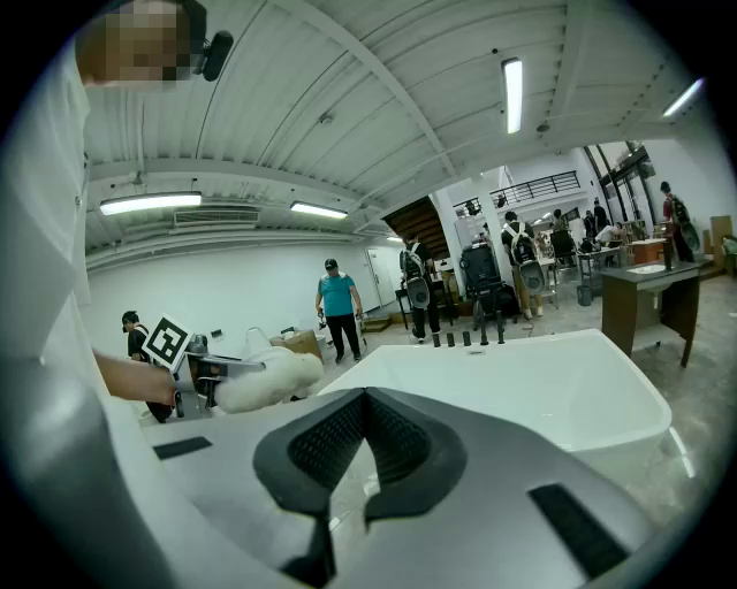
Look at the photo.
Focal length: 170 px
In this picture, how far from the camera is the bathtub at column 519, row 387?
0.71 m
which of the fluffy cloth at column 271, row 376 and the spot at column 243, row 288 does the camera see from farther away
the spot at column 243, row 288
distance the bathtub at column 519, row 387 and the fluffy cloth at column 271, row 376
1.14 m
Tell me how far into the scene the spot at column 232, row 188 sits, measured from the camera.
1.62 m
